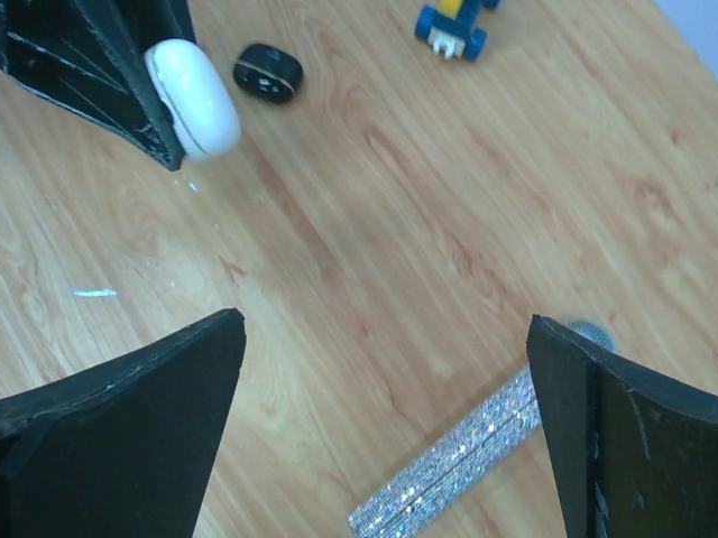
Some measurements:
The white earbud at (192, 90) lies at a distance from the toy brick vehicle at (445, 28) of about 270 mm.
